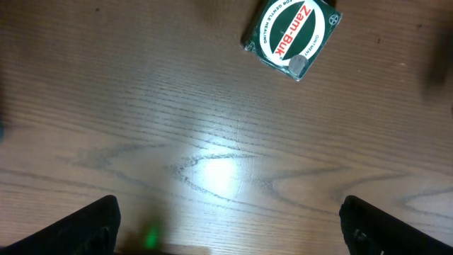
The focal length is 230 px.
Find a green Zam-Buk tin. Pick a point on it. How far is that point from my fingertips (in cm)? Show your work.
Where the fingertips would meet: at (226, 209), depth ≈ 9.5 cm
Green Zam-Buk tin: at (287, 37), depth ≈ 19.2 cm
Forward = object depth − fingertip depth = 19.2 − 9.5 = 9.7 cm
Right of the fingertips ≈ 5.0 cm
Down from the fingertips ≈ -10.9 cm
Total distance = √(forward² + right² + down²) = √(9.7² + 5.0² + (-10.9)²) = 15.4 cm
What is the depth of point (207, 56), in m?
0.22
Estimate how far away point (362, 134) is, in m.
0.26
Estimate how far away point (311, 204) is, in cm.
30.8
